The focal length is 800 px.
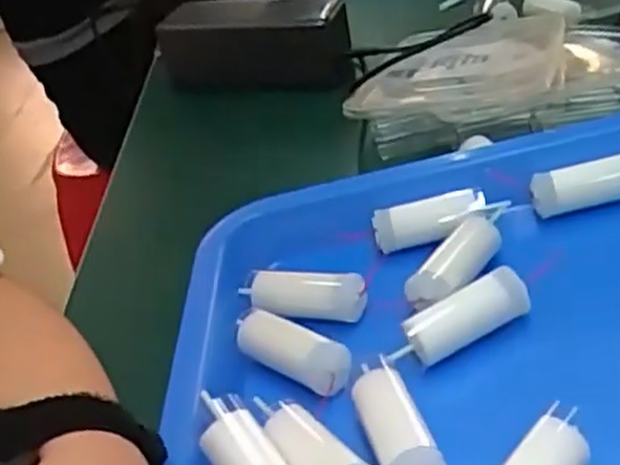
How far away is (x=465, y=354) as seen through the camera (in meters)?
0.313

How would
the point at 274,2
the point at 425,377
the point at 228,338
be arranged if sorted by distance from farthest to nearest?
the point at 274,2, the point at 228,338, the point at 425,377

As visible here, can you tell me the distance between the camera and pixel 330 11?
21.41 inches

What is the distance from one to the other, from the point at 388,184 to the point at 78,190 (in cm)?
88.8

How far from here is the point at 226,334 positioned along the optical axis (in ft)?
1.168

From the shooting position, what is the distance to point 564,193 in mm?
360

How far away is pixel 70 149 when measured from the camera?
1.272 m

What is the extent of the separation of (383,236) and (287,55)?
0.754 feet

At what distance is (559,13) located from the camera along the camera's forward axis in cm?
56.0

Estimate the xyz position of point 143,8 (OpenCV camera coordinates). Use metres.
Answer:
(-0.150, -0.202, 0.735)

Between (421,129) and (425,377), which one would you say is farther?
(421,129)

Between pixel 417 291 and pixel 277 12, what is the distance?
29.7 cm

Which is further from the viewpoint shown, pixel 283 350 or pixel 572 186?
pixel 572 186

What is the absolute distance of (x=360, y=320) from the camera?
343 mm

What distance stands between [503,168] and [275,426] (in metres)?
0.166

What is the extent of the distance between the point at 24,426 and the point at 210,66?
1.228ft

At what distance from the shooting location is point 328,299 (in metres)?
0.344

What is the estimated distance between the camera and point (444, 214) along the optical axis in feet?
1.201

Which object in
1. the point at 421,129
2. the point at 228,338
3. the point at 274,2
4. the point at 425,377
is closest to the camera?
the point at 425,377

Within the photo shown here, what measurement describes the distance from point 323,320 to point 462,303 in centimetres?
6.5

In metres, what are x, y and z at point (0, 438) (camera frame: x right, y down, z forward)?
(-0.089, 0.060, 0.240)

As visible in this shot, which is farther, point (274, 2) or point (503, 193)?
point (274, 2)

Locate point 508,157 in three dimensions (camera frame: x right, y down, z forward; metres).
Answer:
(0.094, -0.035, 0.373)
